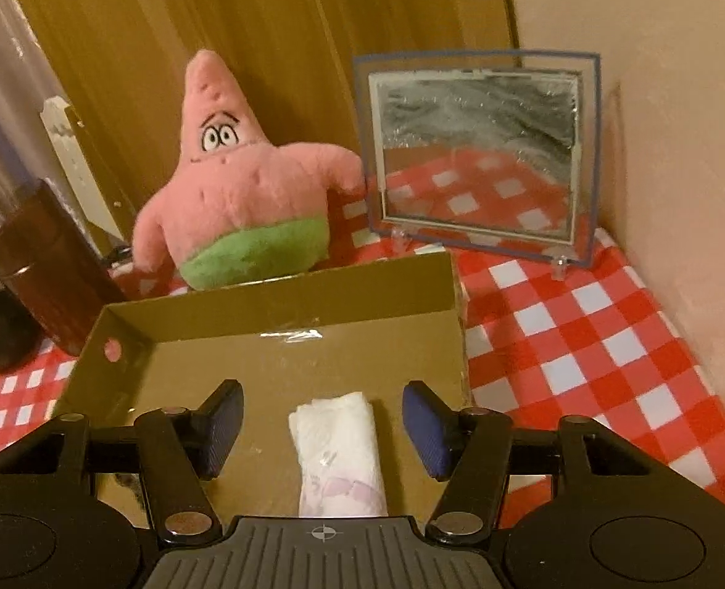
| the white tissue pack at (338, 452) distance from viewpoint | 0.29 meters. |
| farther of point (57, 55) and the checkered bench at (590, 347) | Point (57, 55). |
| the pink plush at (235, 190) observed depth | 0.38 meters. |
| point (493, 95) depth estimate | 0.33 meters. |
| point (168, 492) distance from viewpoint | 0.06 meters. |
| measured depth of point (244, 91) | 0.45 meters. |
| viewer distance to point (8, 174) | 1.21 meters. |
